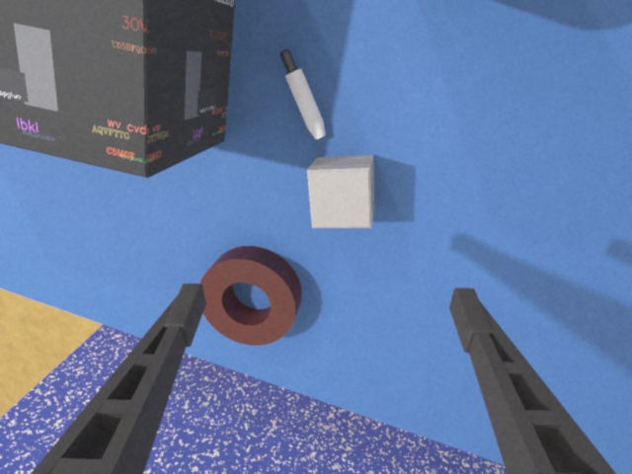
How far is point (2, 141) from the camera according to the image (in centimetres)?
16.3

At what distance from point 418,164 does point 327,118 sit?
5.5 cm

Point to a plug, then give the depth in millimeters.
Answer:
(303, 96), 204 millimeters

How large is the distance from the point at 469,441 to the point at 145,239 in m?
0.269

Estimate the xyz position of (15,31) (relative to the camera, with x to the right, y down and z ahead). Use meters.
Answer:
(-0.108, -0.074, 0.143)

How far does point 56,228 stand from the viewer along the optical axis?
0.278m

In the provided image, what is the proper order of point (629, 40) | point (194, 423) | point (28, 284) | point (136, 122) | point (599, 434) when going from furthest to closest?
point (194, 423) > point (28, 284) > point (599, 434) > point (629, 40) > point (136, 122)

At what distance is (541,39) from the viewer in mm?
184

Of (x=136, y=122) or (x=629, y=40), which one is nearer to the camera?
(x=136, y=122)

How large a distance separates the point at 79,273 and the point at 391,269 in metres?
0.222

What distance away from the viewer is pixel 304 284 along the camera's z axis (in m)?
0.260

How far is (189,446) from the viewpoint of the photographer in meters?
0.596

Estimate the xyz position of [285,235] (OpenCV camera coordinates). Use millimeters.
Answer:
(-19, -1, 248)

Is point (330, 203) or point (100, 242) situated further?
point (100, 242)

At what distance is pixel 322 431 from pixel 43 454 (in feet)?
1.325

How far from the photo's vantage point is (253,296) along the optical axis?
0.271 meters

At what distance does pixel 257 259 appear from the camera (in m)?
0.240

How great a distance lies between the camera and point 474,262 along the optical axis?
0.233m

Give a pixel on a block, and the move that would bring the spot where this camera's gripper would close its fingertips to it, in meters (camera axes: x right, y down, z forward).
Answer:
(342, 192), offset (0.010, -0.040, 0.076)
